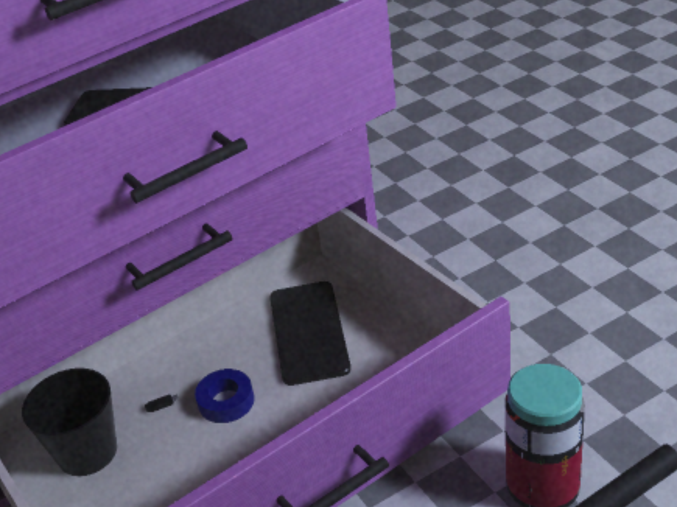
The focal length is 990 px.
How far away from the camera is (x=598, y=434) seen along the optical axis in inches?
38.95

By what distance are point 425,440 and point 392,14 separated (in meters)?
1.004

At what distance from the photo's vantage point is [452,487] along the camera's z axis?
0.958m

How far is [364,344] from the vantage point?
1102 mm

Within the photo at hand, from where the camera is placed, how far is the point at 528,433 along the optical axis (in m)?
0.857

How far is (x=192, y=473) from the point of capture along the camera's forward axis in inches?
38.79

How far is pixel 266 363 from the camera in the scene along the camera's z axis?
43.14 inches

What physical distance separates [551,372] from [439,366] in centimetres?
10.8

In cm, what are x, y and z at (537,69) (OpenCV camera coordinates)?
(31.1, -28.8, 156.1)

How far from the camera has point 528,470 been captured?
888 mm

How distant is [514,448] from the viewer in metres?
0.886

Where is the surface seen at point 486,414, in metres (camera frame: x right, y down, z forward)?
(0.152, 0.166, 1.025)

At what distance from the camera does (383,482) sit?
3.187 feet

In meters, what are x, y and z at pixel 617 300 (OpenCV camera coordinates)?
(0.315, 0.054, 1.134)
